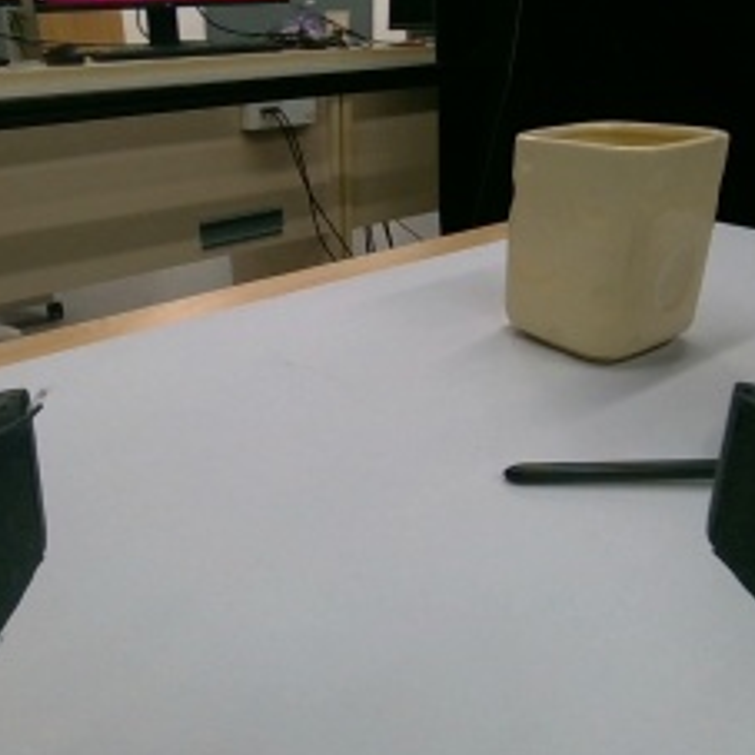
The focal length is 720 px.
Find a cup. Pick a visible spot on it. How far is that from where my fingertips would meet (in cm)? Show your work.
Where the fingertips would meet: at (362, 419), depth ~ 11.4 cm
Cup: at (613, 181), depth ~ 33.0 cm
Forward = object depth - fingertip depth = 33.0 - 11.4 = 21.6 cm
Right of the fingertips ~ 13.4 cm
Down from the fingertips ~ -9.5 cm
Distance = sqrt(forward**2 + right**2 + down**2) = sqrt(21.6**2 + 13.4**2 + (-9.5)**2) = 27.1 cm
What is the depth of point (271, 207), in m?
1.657
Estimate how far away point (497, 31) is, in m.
1.389
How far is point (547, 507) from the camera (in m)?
0.265
